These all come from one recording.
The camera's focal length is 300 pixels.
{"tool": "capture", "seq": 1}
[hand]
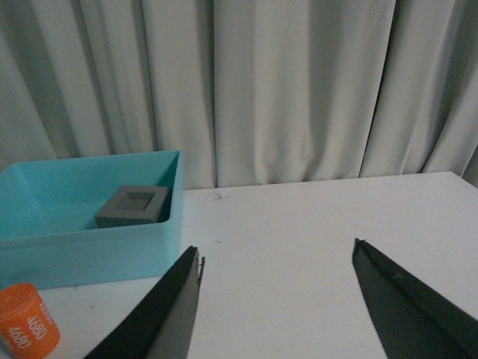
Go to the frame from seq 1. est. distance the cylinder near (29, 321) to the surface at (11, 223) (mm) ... 290
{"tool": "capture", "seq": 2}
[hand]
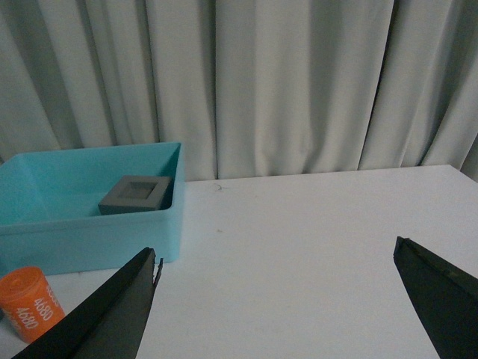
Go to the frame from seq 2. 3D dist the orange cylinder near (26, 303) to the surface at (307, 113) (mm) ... 545
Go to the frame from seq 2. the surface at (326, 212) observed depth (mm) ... 552
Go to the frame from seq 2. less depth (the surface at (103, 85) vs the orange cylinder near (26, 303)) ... orange cylinder near (26, 303)
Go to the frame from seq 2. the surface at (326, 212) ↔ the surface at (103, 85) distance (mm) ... 475
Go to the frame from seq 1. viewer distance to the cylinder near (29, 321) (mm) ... 310
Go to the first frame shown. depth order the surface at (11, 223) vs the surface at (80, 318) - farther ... surface at (11, 223)
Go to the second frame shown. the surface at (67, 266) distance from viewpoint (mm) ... 429
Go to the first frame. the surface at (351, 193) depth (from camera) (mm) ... 620
